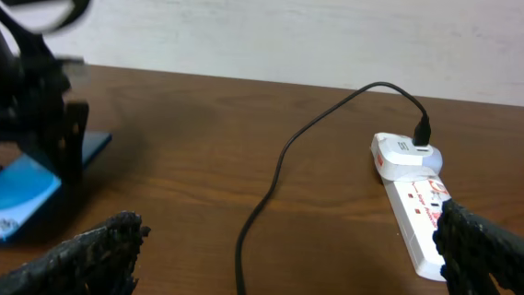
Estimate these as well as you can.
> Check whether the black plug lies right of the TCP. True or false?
True
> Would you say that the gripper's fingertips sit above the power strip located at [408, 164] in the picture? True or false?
False.
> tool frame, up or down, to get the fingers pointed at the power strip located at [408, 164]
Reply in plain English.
It's down in the gripper's frame.
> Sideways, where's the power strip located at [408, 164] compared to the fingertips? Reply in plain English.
Should be 5.7 inches to the right.
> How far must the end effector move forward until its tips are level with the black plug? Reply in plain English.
10.2 inches.
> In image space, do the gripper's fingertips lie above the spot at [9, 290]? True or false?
True.
